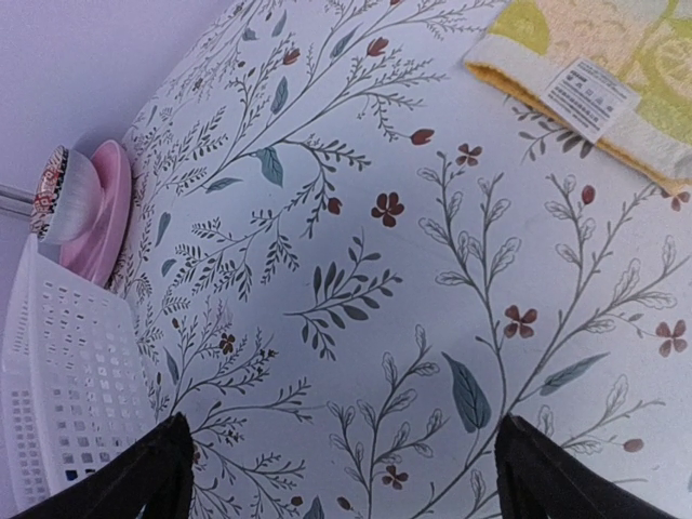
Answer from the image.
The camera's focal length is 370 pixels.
- the bowl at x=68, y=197 side relative to gripper (left/right): Left.
- the white care label L-R distance from jaws: 9.7 cm to the right.
- distance from fingertips to the towel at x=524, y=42: 17.3 cm.
- the white care label forward distance from tips along the tool axis: 6.9 cm.
